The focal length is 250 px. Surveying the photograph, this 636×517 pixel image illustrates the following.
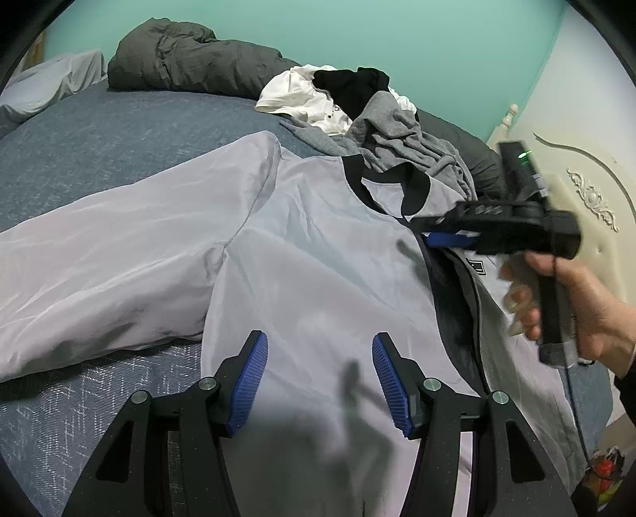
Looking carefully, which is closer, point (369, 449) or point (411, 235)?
point (369, 449)

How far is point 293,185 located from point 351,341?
0.189m

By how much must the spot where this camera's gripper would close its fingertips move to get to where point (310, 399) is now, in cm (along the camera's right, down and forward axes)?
(-0.4, 3.8, -0.3)

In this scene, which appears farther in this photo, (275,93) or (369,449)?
(275,93)

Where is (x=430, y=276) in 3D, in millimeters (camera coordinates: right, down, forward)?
(127, 5, 257)

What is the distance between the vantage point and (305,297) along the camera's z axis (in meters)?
0.164

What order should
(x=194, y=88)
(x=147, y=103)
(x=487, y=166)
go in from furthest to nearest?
1. (x=487, y=166)
2. (x=194, y=88)
3. (x=147, y=103)

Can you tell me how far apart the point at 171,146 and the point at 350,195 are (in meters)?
0.269

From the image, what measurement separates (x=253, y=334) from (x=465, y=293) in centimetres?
24.8

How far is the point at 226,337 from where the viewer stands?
0.402 ft

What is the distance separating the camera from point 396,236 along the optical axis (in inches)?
10.90

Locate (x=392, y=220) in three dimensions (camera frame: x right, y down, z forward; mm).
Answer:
(97, -67, 303)

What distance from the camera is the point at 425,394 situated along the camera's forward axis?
70 millimetres

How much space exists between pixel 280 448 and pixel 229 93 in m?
0.753

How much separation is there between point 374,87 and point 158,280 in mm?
703

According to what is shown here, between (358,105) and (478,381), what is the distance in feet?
2.119

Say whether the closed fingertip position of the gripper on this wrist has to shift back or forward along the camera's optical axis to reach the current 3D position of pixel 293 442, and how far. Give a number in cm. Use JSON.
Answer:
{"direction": "back", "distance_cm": 2.2}

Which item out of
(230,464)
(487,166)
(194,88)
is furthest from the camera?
(487,166)

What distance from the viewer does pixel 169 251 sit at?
0.427 feet

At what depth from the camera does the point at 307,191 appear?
0.277m

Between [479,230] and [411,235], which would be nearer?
[479,230]

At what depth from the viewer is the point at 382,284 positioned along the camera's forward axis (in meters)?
0.217

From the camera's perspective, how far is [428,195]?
1.265ft

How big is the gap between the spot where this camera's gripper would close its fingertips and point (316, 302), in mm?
39

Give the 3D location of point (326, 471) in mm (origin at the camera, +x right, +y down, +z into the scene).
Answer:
(5, 109, 103)

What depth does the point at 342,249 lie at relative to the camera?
0.740ft

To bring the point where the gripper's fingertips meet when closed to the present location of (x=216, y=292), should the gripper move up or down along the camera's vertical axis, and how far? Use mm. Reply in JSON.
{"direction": "up", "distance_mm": 24}
